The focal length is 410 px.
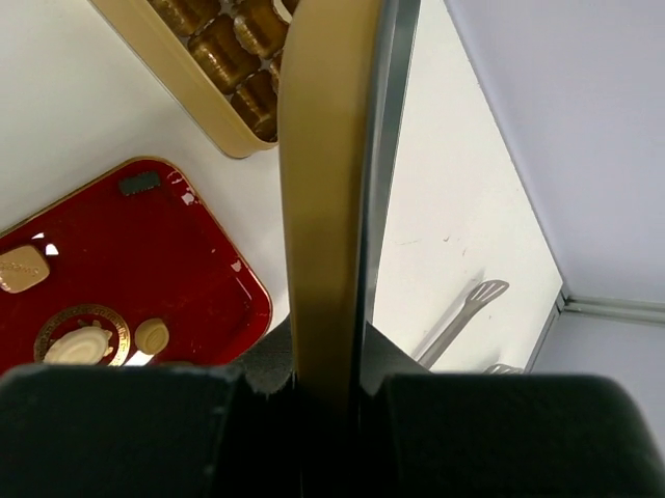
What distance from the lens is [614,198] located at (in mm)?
598

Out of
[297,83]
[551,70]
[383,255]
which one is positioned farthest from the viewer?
[551,70]

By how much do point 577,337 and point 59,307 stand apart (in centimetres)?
81.0

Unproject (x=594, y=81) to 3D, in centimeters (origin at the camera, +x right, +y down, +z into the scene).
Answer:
(32.4, -20.8, 50.1)

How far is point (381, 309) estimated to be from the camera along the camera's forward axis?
44.4cm

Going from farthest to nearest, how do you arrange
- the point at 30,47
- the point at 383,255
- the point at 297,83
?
the point at 383,255 > the point at 30,47 > the point at 297,83

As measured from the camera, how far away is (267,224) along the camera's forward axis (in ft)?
1.166

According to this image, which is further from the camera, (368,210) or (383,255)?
(383,255)

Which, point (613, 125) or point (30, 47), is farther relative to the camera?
point (613, 125)

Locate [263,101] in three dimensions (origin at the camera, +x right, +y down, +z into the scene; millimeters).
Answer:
(-58, -121, 333)

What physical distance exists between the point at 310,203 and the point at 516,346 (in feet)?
2.163

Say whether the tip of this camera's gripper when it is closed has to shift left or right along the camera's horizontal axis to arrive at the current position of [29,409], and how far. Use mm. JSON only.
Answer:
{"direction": "left", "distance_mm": 22}

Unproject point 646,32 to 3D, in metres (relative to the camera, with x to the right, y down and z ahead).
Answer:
(0.340, -0.235, 0.440)

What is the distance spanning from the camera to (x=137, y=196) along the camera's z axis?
28.7cm

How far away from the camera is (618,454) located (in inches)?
1.19

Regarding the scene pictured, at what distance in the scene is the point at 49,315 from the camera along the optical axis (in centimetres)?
25.7

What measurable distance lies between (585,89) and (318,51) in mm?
587

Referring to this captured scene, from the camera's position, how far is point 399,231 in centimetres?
46.1

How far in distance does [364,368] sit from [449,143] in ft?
1.600

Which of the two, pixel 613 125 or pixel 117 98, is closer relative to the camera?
pixel 117 98

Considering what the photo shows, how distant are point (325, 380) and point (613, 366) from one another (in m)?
0.785

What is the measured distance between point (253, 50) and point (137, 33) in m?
0.089

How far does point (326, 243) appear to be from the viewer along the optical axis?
6.4 cm

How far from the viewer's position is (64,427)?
32 mm

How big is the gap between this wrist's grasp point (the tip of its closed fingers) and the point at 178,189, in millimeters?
196

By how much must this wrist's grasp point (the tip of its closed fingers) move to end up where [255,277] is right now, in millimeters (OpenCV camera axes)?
(-61, 5, 179)

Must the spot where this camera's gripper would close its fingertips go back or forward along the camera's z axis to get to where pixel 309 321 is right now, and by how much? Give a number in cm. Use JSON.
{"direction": "back", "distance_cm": 7.8}
